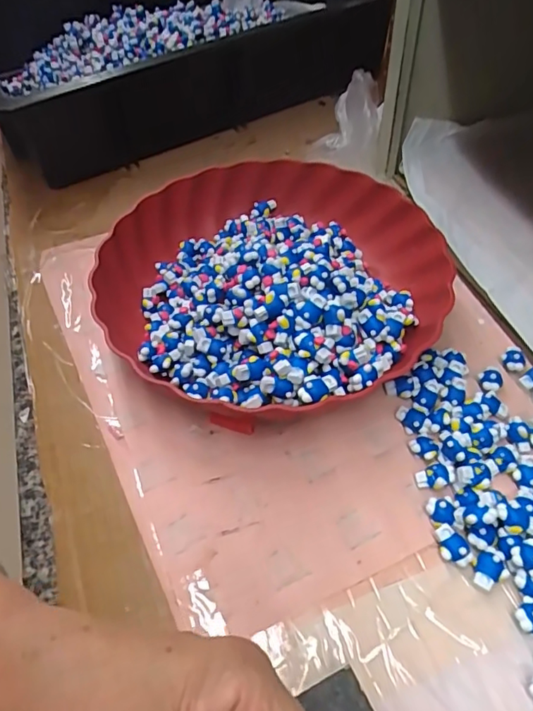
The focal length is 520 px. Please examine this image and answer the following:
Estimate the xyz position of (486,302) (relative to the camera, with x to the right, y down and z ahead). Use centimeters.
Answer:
(16.5, -3.9, 39.1)

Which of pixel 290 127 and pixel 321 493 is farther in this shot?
pixel 290 127

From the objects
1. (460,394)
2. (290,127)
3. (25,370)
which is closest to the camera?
(460,394)

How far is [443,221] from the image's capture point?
42.9 centimetres

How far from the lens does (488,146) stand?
47.8 centimetres

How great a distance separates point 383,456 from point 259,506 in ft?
0.275

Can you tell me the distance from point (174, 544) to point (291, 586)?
69 mm

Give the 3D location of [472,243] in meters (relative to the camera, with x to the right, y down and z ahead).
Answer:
(0.160, -0.087, 0.408)

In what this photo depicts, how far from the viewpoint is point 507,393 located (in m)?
0.344

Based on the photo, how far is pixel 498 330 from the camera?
1.275 feet

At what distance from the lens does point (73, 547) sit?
297 millimetres

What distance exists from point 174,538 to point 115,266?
0.210 meters

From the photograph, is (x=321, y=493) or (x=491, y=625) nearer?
(x=491, y=625)

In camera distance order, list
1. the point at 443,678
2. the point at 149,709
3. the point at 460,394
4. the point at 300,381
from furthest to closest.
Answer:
the point at 460,394
the point at 300,381
the point at 443,678
the point at 149,709

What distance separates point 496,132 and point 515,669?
437 millimetres

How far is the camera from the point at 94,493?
31.2 cm

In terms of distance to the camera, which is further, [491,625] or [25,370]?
[25,370]

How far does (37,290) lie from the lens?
17.22 inches

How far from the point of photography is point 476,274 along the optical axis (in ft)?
1.278

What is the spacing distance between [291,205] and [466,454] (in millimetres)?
260

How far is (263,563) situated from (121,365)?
0.170 meters

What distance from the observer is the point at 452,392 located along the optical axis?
1.110 ft

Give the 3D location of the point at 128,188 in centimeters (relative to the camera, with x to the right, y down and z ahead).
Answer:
(-14.1, -17.0, 53.4)
